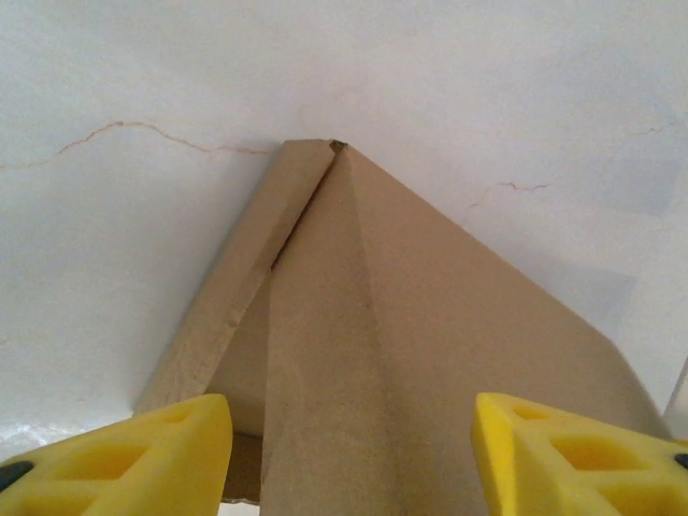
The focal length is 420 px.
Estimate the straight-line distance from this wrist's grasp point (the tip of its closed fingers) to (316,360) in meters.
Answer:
0.03

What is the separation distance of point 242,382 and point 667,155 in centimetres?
45.3

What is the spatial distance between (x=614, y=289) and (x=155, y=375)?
1.396ft

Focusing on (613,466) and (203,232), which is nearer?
(613,466)

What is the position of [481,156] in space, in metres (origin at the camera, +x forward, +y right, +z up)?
(0.290, 0.094, 0.069)

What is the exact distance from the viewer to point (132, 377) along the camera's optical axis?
0.21m

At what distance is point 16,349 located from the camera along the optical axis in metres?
0.18

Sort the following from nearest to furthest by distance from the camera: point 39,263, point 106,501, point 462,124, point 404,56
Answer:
point 106,501 < point 39,263 < point 404,56 < point 462,124

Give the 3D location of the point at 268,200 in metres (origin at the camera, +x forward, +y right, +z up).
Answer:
(0.189, -0.034, 0.025)

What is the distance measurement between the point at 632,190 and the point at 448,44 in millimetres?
262

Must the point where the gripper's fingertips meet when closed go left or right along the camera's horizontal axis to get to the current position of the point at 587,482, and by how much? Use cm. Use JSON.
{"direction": "right", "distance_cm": 3.2}

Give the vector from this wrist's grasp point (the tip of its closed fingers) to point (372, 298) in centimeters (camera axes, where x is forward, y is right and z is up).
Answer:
(2.9, 0.6, 2.3)

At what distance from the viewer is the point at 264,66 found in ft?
0.67

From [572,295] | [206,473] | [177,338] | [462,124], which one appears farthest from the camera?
[572,295]

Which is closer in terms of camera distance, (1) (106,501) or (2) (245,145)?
(1) (106,501)

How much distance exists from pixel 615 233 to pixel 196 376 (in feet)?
1.30

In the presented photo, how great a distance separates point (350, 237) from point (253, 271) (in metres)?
0.05

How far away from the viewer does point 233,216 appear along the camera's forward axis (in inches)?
8.43

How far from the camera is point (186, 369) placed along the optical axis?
0.18m

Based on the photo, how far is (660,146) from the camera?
15.93 inches

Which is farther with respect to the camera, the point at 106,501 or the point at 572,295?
the point at 572,295

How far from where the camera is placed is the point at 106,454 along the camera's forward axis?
0.07 meters

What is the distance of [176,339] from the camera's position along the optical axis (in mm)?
208

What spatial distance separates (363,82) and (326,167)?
0.09 metres

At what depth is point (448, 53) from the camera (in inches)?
10.10

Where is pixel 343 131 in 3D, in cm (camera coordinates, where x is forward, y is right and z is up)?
(23.4, -0.1, 6.9)

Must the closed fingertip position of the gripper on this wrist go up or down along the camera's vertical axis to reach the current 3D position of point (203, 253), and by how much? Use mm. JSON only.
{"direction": "up", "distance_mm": 37}
